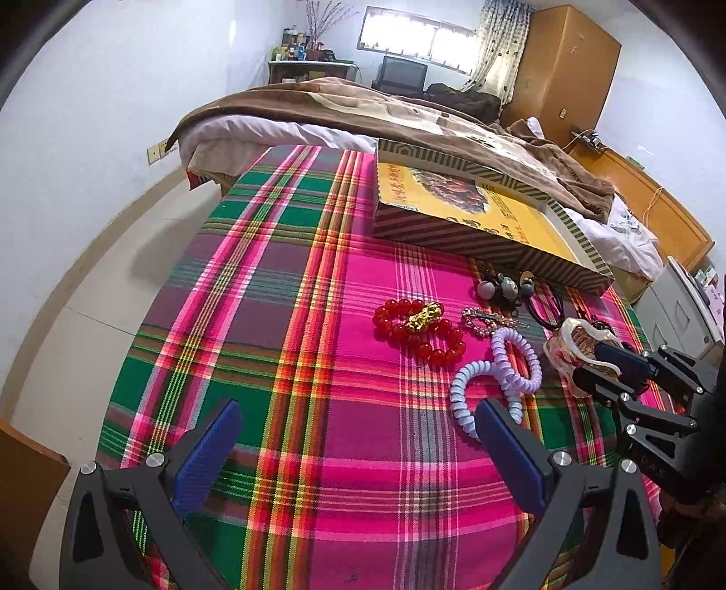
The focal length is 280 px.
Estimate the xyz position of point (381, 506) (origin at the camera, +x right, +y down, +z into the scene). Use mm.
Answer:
(10, 91, 112)

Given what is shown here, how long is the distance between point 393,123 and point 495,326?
876 millimetres

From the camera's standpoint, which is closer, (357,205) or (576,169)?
(357,205)

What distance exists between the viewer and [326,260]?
0.213 metres

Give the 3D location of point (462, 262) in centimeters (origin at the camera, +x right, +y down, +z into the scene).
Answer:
(9.7, -5.2, 24.7)

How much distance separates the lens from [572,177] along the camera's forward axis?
104.9 centimetres

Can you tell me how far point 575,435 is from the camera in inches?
5.81

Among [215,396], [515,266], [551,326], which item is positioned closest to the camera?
[215,396]

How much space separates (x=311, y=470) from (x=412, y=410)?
0.065 m

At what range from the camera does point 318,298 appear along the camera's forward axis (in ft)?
0.616

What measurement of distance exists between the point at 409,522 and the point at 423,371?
0.089 m

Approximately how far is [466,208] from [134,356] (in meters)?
0.369

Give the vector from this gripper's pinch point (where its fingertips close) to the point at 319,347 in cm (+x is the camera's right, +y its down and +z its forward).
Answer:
(-2.4, -1.7, 3.3)

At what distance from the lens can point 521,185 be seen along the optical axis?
1.277 ft

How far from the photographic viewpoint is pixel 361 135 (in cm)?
61.4

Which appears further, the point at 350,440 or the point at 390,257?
the point at 390,257

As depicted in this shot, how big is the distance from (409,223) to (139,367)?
0.758ft

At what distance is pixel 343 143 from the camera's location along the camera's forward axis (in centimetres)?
59.3

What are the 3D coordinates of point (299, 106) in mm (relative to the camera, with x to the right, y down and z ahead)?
(-185, -647, 663)

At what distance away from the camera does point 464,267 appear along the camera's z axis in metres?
0.243

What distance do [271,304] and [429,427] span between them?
0.124 meters

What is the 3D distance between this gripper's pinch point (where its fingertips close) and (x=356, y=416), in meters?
0.020

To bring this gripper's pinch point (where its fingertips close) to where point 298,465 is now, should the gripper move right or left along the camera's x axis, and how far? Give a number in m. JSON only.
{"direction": "left", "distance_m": 0.029}

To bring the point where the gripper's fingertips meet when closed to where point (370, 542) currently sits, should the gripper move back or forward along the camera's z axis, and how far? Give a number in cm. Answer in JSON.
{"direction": "back", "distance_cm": 3.1}

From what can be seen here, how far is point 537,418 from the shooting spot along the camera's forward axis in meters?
0.154

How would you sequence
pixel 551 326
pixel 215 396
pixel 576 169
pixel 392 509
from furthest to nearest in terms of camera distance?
1. pixel 576 169
2. pixel 551 326
3. pixel 215 396
4. pixel 392 509
